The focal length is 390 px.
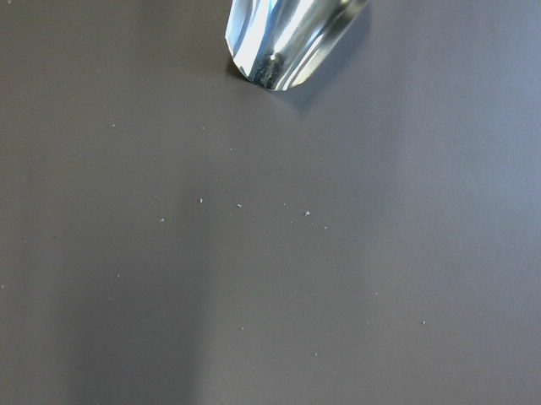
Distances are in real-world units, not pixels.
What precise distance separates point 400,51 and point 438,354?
242 millimetres

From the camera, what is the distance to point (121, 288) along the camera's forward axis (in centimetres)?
29.0

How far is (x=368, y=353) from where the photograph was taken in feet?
0.981

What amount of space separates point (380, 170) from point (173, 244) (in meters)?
0.170

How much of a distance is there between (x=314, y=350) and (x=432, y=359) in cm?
9.2

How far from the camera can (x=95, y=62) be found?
0.299 m

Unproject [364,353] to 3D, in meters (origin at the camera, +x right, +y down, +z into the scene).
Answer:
(0.071, 0.116, 0.299)

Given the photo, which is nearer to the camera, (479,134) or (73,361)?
(73,361)

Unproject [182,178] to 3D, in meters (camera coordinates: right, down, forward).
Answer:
(-0.068, -0.017, 0.298)

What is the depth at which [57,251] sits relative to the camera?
0.948 feet

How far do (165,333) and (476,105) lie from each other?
302mm

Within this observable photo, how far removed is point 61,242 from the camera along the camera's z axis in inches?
11.40

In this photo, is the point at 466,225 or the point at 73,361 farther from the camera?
the point at 466,225

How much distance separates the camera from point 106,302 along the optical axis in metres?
0.289

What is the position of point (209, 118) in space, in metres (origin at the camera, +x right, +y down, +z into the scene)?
(-0.048, -0.064, 0.302)

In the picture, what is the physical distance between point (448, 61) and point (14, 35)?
340 millimetres

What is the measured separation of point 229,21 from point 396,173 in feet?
0.559

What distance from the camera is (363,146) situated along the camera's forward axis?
0.308m

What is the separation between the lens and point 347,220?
0.304 m

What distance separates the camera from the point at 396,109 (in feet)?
1.022
